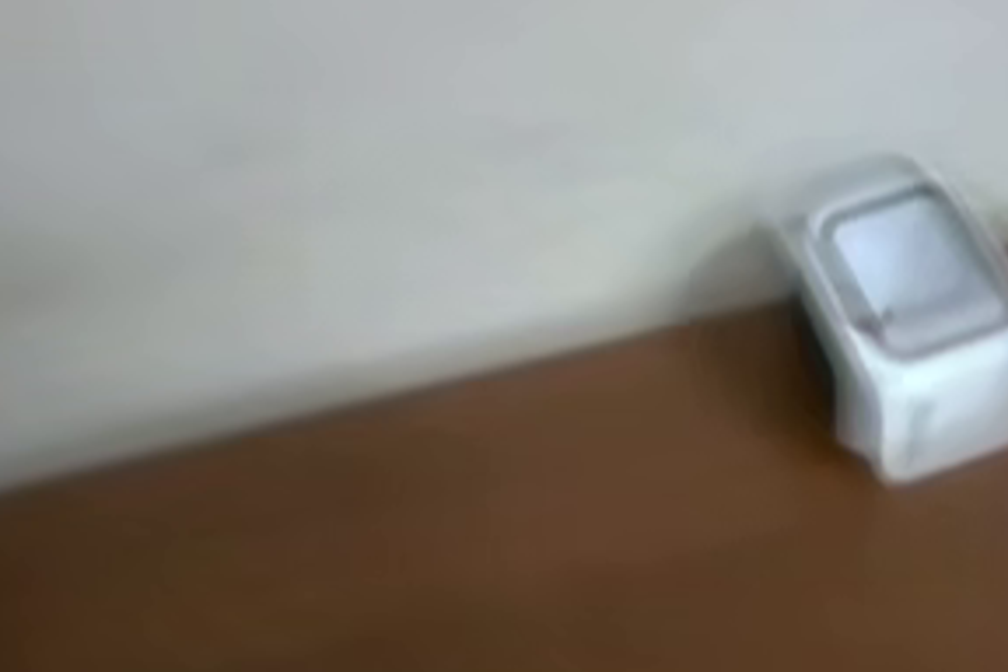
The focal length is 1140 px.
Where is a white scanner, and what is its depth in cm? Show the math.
Location: (929, 320)
Endpoints: (878, 158), (965, 460)
Size in the image = sqrt((965 - 878)^2 + (460 - 158)^2) = 314 px
Real size ≈ 15.7 cm
Distance from the camera = focal length * real size / size in the image = 1140 * 15.7 / 314 = 57.0 cm
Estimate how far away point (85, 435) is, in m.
0.642
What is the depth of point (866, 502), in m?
0.553
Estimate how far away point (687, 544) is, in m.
0.554
